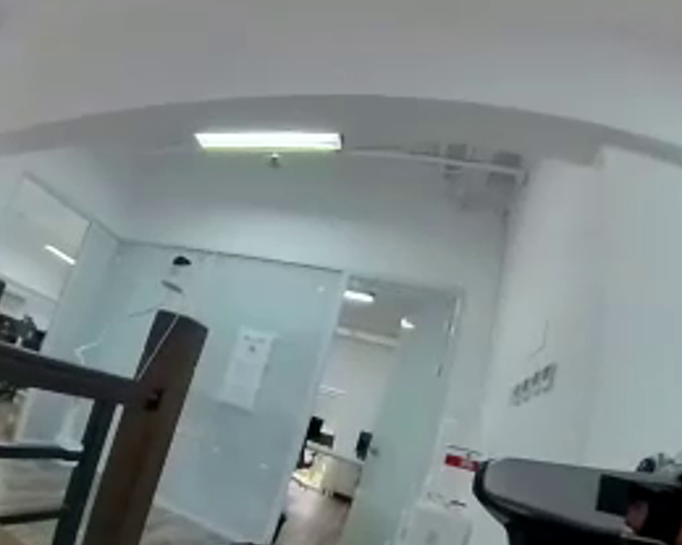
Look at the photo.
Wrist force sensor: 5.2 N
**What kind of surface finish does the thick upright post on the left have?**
It has a dark brown, wood-like finish.

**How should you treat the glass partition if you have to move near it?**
Move slowly and keep the arm clear of it, because glass can crack or shatter if struck.

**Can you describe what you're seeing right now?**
I see a tilted view of a white office space with glass partitions, an open doorway leading to a room with desks, a lit ceiling light, a dark brown post on the left and a black object at the lower right.

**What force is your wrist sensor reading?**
5.2 N

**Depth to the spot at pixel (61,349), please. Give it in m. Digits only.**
3.06

